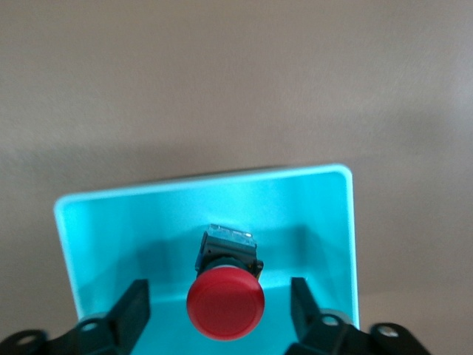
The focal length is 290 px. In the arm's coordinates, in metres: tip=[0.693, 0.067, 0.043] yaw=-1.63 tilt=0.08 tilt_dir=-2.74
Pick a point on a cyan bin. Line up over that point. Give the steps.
Cyan bin: at (111, 230)
Where the gripper would land: (220, 289)
Error right in the image ≈ -0.067 m
Error up in the image ≈ 0.030 m
Image right, in the arm's axes = (cos(yaw), sin(yaw)) = (cos(-1.63), sin(-1.63)) = (-0.059, -0.998)
Image up, in the arm's axes = (-sin(yaw), cos(yaw)) = (0.998, -0.059)
Move = error right × image right + error up × image up = -0.067 × (-0.059, -0.998) + 0.030 × (0.998, -0.059) = (0.034, 0.065) m
Goal = tip + move = (0.693, 0.067) + (0.034, 0.065) = (0.727, 0.132) m
Distance to move = √(0.034² + 0.065²) = 0.073 m
Already lined up (within 0.02 m)? 0.073 ≥ 0.02, so no
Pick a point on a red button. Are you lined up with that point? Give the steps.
Red button: at (225, 305)
Where the gripper would land: (220, 289)
Error right in the image ≈ 0.004 m
Error up in the image ≈ 0.007 m, ignoring height (the point only appears below the landing spot because of the viewpoint)
Image right, in the arm's axes = (cos(yaw), sin(yaw)) = (cos(-1.63), sin(-1.63)) = (-0.059, -0.998)
Image up, in the arm's axes = (-sin(yaw), cos(yaw)) = (0.998, -0.059)
Move = error right × image right + error up × image up = 0.004 × (-0.059, -0.998) + 0.007 × (0.998, -0.059) = (0.007, -0.004) m
Goal = tip + move = (0.693, 0.067) + (0.007, -0.004) = (0.700, 0.063) m
Distance to move = √(0.007² + (-0.004)²) = 0.008 m
Lined up (within 0.02 m)? 0.008 < 0.02, so yes
